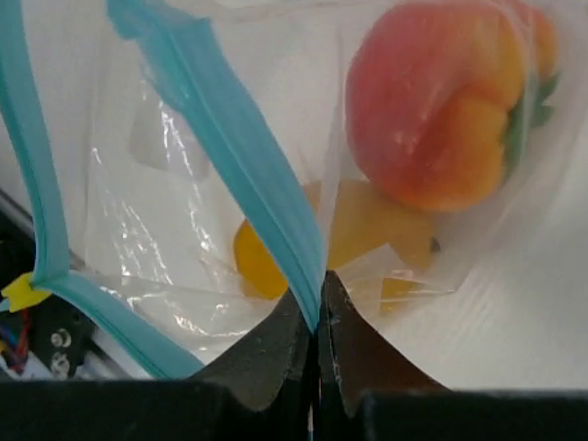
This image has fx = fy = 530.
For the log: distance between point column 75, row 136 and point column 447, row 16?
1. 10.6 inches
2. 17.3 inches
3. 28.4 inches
1. 10.6 inches
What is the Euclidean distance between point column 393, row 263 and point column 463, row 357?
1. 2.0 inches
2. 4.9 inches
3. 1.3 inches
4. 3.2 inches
1. 2.0 inches
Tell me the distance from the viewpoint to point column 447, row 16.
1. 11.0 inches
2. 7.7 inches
2. 7.7 inches
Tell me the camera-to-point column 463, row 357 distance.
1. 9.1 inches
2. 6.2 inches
1. 9.1 inches
